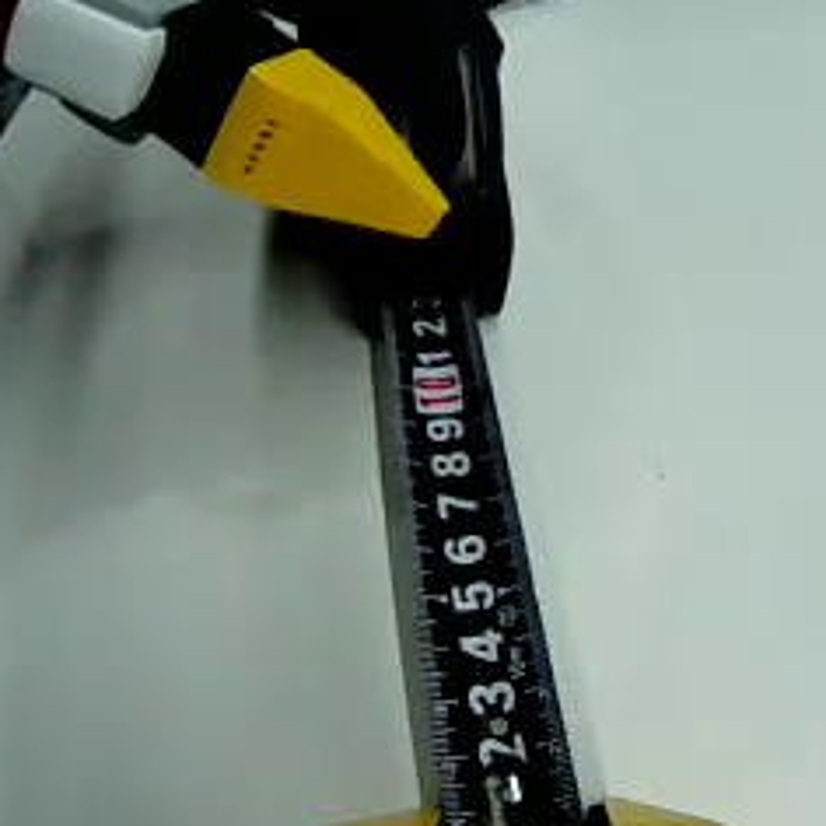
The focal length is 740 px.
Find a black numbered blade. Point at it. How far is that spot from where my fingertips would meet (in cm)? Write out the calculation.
Where the fingertips would meet: at (519, 800), depth ≈ 12.5 cm
Black numbered blade: at (474, 642), depth ≈ 12.4 cm
Forward = object depth − fingertip depth = 12.4 − 12.5 = -0.1 cm
Right of the fingertips ≈ -0.8 cm
Down from the fingertips ≈ -3.1 cm
Total distance = √(forward² + right² + down²) = √((-0.1)² + (-0.8)² + (-3.1)²) = 3.2 cm
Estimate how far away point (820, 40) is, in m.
0.292
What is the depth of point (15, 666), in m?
0.139
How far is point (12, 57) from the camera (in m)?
0.110
